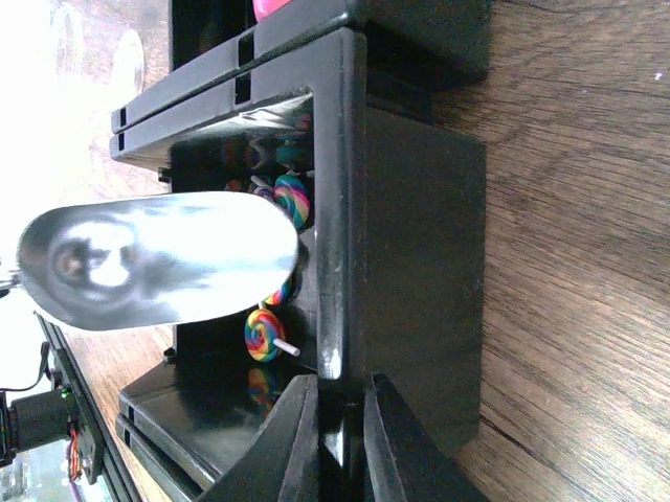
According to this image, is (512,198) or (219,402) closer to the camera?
(512,198)

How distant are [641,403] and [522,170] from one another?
0.07m

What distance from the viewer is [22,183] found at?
651 millimetres

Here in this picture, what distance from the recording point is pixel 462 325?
12.8 cm

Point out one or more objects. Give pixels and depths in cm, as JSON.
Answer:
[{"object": "scoop", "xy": [168, 272], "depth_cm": 17.7}]

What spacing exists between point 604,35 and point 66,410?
61.6cm

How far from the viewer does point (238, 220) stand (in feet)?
0.55

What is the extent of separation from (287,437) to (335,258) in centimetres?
3.4

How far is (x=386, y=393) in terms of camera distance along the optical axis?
80 mm

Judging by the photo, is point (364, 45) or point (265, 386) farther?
point (265, 386)

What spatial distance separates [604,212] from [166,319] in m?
0.17

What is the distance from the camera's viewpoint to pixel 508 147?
0.13 meters

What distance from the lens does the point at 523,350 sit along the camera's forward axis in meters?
0.13

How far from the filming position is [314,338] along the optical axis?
0.648 feet

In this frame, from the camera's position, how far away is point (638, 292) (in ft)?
0.37

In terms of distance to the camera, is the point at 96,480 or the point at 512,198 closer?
the point at 512,198

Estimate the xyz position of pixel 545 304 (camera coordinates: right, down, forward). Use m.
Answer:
(0.067, 0.017, 0.128)

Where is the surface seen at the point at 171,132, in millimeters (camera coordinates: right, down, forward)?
(-54, -39, 135)
